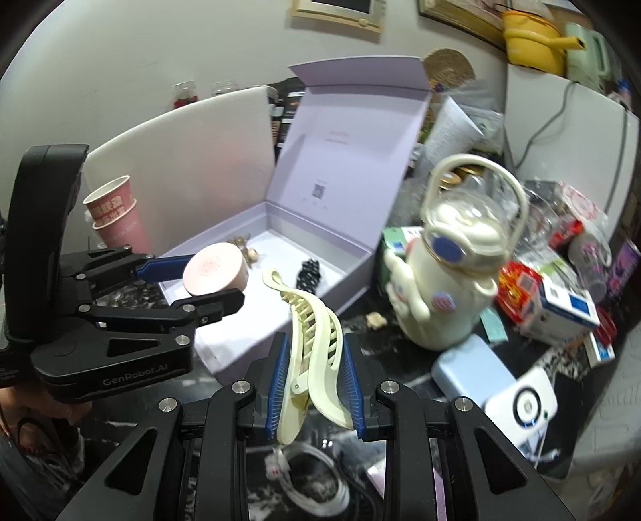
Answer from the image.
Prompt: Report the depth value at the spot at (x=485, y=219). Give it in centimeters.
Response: 16.2

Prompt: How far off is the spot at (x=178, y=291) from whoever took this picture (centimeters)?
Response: 33.5

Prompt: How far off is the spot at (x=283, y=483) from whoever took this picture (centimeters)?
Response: 15.8

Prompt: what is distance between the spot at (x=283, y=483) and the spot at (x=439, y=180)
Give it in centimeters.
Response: 30.5

